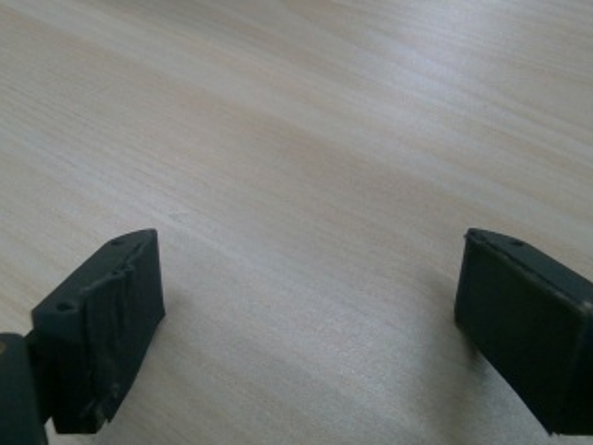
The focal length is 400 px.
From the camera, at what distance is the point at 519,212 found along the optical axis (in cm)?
12.3

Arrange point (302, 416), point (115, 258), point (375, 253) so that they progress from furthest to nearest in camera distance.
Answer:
point (375, 253) → point (302, 416) → point (115, 258)

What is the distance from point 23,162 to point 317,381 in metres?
0.112

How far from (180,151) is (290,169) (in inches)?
1.41

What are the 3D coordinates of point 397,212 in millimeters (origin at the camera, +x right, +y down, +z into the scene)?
(30, -3, 121)

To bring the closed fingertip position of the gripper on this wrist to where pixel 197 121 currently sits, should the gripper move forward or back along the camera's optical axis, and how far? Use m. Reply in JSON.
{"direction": "forward", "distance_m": 0.022}

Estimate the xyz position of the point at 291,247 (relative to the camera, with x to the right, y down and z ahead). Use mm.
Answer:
(-1, 7, 114)

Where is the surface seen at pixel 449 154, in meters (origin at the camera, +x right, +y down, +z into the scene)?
(0.049, -0.022, 0.132)

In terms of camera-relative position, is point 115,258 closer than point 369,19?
Yes

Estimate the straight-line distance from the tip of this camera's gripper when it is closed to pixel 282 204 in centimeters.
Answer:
1.5

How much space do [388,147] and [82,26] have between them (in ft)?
0.427

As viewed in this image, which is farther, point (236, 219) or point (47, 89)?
point (47, 89)

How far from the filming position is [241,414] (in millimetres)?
92

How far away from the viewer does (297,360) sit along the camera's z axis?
0.099 m

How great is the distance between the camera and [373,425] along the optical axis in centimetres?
9.3

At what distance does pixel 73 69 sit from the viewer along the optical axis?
0.473 feet

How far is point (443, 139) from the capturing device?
13.5 cm

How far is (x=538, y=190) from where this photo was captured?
12.8cm

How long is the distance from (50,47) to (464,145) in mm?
157

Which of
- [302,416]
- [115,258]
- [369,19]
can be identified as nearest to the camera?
[115,258]

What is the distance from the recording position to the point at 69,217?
0.375 feet

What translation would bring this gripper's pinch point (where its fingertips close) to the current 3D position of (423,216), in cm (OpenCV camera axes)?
(3.5, -0.8, 0.8)

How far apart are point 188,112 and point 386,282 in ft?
0.282

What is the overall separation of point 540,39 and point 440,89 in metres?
0.053

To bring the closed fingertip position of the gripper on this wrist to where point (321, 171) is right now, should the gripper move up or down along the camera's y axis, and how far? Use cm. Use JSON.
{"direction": "up", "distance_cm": 2.2}

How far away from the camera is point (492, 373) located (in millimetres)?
100
